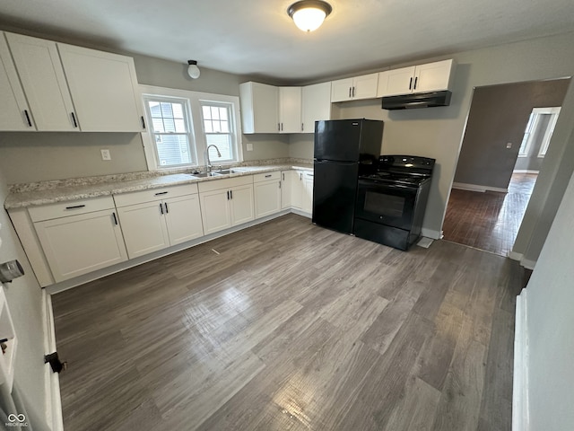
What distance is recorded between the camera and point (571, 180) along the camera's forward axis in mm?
1705

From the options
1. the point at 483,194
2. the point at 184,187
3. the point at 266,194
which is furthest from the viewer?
the point at 483,194

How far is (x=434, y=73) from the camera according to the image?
269cm

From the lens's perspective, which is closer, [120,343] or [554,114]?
[120,343]

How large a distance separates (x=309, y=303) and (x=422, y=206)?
2118 mm

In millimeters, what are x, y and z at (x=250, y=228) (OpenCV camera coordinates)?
(-591, 211, 3807)

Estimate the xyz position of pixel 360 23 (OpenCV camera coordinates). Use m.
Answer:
(0.65, -1.67, 2.04)

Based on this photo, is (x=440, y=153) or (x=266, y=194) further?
(x=266, y=194)

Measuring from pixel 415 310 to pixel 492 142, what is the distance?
19.6 feet

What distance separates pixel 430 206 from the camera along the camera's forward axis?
3.28 metres

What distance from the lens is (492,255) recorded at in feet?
9.46

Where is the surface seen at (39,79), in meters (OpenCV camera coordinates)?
(-2.15, -1.18, 2.03)

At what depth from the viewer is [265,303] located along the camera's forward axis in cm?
211

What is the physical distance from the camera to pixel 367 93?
3.25 meters

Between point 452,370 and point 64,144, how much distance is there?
12.9 feet

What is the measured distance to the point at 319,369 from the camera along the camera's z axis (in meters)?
1.53

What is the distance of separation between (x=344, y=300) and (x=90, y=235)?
2.54m

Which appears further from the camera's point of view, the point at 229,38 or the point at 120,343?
the point at 229,38

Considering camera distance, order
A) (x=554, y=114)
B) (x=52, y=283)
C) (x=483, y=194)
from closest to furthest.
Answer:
(x=52, y=283), (x=483, y=194), (x=554, y=114)

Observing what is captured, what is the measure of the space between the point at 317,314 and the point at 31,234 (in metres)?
2.54

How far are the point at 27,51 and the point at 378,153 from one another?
3894mm

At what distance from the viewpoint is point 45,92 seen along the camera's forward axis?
2.08 metres

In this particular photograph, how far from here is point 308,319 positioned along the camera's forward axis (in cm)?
194
